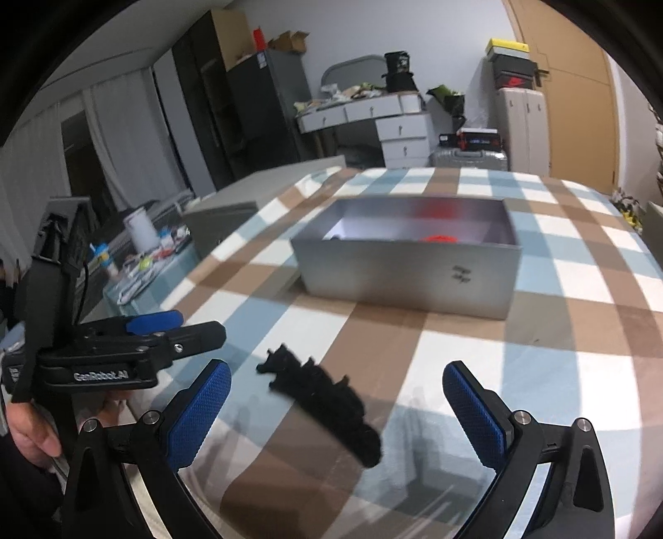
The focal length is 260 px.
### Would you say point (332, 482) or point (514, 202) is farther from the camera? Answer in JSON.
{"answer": "point (514, 202)"}

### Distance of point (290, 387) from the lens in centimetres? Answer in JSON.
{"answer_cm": 16.2}

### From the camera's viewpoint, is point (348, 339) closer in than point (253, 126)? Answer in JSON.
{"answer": true}

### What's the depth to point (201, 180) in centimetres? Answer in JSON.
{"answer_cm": 253.1}

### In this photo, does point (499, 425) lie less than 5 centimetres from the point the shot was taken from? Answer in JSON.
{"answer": false}

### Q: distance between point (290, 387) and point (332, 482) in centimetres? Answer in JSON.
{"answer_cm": 7.2}

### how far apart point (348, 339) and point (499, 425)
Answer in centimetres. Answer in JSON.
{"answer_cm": 14.1}

